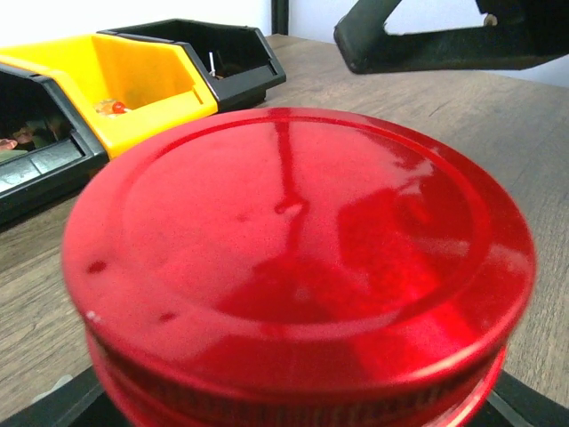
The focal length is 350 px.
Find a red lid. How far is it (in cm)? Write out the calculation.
Location: (303, 255)
Edge pixels: (63, 256), (533, 256)
Size in the image = 533 - 63 = 470 px
Physical size ~ 6.1 cm
Distance from the camera = focal length * physical size / size in the image = 350 * 6.1 / 470 = 4.5 cm
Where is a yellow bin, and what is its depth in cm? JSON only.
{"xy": [153, 77], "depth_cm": 35.7}
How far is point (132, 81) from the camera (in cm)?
37.9
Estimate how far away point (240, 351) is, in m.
0.036
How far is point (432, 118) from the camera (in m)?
0.397
